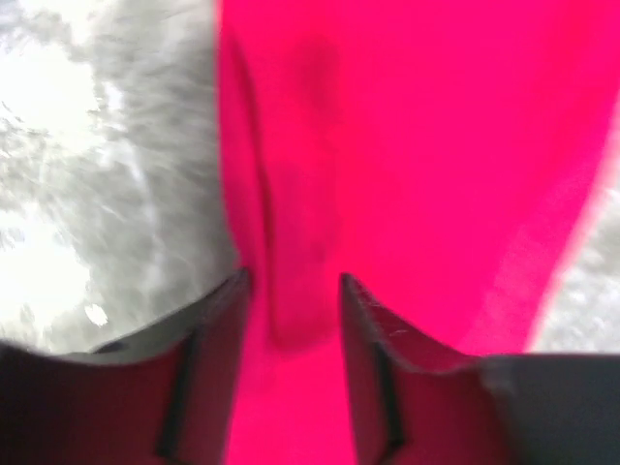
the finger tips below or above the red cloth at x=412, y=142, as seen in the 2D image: below
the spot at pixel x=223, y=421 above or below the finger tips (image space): below
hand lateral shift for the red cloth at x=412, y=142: right: 54 mm
